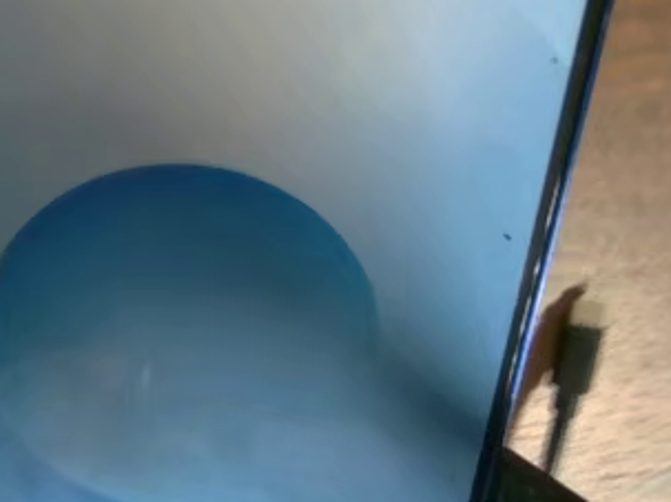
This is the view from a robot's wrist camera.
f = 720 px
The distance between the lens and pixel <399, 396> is 0.08 m.
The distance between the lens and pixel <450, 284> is 0.08 m.
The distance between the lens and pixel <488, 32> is 0.07 m.
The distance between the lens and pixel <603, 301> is 0.21 m.
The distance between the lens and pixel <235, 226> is 0.07 m.
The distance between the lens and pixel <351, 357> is 0.08 m.
